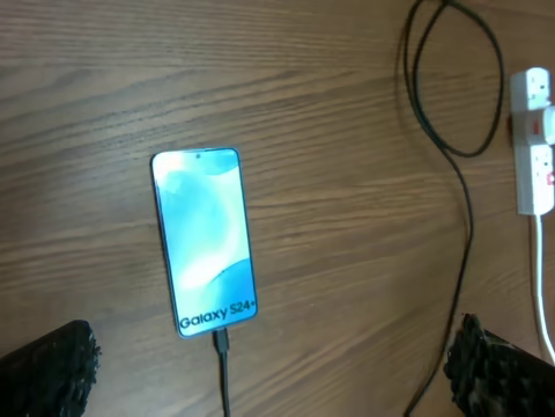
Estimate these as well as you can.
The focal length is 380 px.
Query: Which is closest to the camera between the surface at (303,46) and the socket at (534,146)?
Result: The surface at (303,46) is nearer.
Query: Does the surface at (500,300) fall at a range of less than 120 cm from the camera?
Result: yep
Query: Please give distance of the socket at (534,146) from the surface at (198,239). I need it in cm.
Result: Roughly 48.7 cm in a straight line.
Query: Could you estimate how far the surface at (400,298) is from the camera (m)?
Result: Roughly 0.450 m from the viewpoint.
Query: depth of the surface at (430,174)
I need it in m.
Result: It's 0.462 m away.
